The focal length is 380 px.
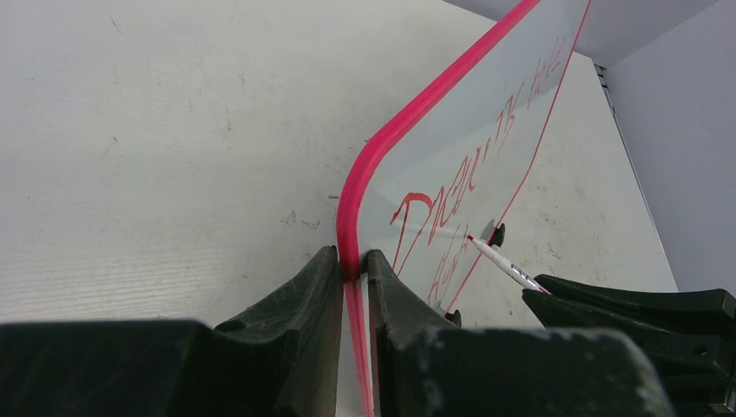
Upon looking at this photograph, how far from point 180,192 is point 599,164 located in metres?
0.73

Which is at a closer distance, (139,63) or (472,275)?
(139,63)

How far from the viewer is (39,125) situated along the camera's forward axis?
0.948 ft

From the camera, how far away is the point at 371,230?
13.9 cm

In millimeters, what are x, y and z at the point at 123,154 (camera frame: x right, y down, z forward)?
(-203, -50, 312)

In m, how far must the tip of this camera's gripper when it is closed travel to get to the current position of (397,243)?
0.03

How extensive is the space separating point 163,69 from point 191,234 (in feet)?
0.53

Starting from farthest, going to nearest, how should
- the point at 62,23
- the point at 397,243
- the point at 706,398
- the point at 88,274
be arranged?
the point at 62,23
the point at 88,274
the point at 706,398
the point at 397,243

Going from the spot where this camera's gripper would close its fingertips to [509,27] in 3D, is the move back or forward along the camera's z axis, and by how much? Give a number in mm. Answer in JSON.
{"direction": "forward", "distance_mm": 34}

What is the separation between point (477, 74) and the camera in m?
0.17

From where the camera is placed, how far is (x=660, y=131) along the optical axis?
0.81 m

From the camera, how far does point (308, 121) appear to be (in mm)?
414

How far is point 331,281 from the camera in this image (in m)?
0.11

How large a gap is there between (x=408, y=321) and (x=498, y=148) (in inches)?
9.20

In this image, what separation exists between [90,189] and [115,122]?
6.3cm

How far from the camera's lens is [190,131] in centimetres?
34.6

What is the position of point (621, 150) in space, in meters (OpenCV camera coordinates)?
(0.537, -0.131, 0.780)

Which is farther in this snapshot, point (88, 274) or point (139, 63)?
point (139, 63)

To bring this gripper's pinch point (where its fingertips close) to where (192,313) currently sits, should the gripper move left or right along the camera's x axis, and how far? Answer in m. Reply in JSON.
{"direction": "left", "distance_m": 0.135}

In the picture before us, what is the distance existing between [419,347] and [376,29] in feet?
1.81

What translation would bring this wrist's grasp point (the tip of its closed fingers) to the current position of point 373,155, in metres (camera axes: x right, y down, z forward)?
(0.008, -0.035, -0.031)

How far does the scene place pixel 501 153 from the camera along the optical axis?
29.6 centimetres

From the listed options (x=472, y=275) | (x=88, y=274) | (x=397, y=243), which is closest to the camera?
(x=397, y=243)

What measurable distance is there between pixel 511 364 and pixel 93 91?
0.39 meters

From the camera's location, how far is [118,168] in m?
0.31

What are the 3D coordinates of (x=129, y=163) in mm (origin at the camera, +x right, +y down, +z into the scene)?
(-198, -42, 312)
